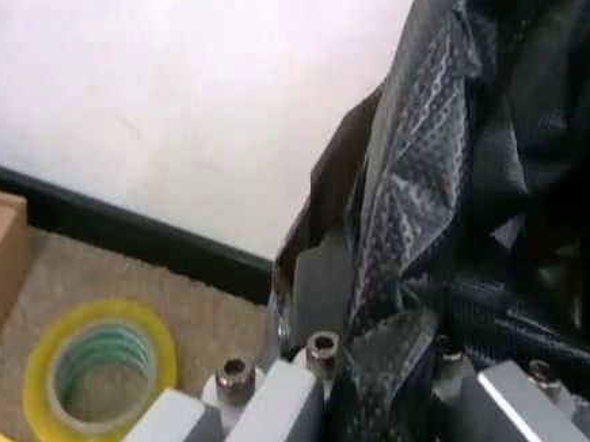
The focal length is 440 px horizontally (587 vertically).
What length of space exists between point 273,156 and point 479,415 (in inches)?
13.58

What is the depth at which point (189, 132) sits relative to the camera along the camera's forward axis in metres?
0.41

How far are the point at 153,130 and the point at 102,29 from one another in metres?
0.08

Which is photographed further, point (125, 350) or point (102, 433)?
point (125, 350)

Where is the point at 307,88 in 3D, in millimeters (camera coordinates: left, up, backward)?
(-11, 84, -374)

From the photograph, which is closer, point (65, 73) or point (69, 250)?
point (65, 73)

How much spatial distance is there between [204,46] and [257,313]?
22.9cm

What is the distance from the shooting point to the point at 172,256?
1.613ft

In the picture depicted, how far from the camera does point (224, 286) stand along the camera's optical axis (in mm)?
499

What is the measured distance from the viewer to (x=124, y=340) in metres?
0.42

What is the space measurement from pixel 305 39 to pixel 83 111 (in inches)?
8.66

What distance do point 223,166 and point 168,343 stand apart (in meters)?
0.14

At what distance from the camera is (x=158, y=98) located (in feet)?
1.32

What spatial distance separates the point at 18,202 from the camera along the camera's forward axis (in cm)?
44.9

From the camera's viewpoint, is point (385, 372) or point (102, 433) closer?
point (385, 372)

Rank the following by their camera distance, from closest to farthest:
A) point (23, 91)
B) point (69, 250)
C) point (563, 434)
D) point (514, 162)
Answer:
point (563, 434) < point (514, 162) < point (23, 91) < point (69, 250)

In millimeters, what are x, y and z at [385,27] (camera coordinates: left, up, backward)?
(-70, 111, -338)

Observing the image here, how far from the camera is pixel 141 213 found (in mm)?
475

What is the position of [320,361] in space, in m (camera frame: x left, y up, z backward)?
(-0.006, -0.023, -0.095)

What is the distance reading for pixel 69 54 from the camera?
395mm

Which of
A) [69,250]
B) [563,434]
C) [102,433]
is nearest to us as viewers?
[563,434]

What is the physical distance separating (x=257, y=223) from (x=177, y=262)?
0.10 m

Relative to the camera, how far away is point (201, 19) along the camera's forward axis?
359 millimetres
